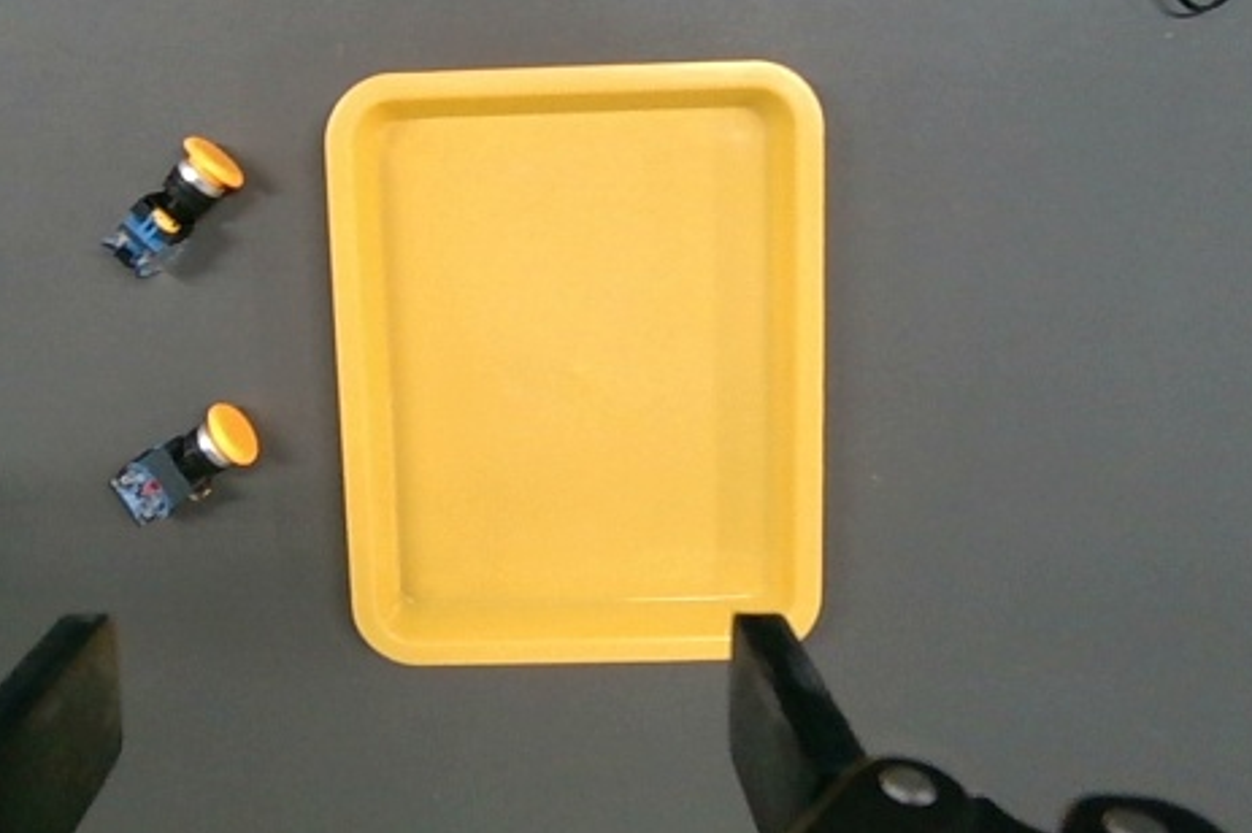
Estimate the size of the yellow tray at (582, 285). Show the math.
True size ≈ 33.2 cm
Edge pixels: (573, 68), (586, 660)
Size in the image = √((586 − 573)² + (660 − 68)²) = 592 px
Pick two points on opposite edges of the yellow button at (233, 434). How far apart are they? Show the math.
True size ≈ 4.0 cm
Edge pixels: (214, 404), (253, 463)
Size in the image = √((253 − 214)² + (463 − 404)²) = 71 px
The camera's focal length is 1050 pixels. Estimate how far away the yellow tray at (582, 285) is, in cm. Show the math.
Depth = focal length × true size / size in the image = 1050 × 33.2 / 592 = 58.9 cm
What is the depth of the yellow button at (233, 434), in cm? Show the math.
Depth = focal length × true size / size in the image = 1050 × 4.0 / 71 = 59.2 cm
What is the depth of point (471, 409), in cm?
60.8
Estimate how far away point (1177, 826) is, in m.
0.096
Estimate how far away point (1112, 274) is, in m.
0.584
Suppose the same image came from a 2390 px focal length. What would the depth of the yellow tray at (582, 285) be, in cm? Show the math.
Depth = focal length × true size / size in the image = 2390 × 33.2 / 592 = 134.0 cm
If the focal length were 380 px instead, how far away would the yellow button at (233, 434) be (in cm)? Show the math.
Depth = focal length × true size / size in the image = 380 × 4.0 / 71 = 21.4 cm
